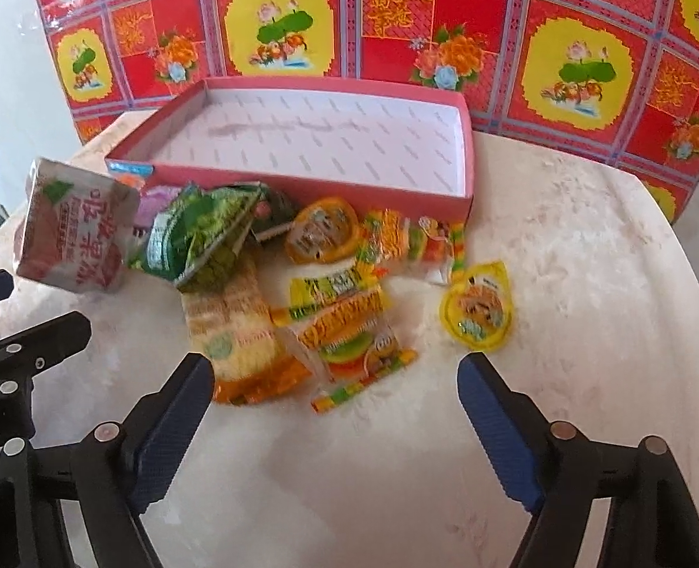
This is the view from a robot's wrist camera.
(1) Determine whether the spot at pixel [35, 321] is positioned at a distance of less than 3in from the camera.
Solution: no
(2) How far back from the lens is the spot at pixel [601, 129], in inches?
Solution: Looks like 11.1in.
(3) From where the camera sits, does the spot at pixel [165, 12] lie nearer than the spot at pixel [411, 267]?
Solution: no
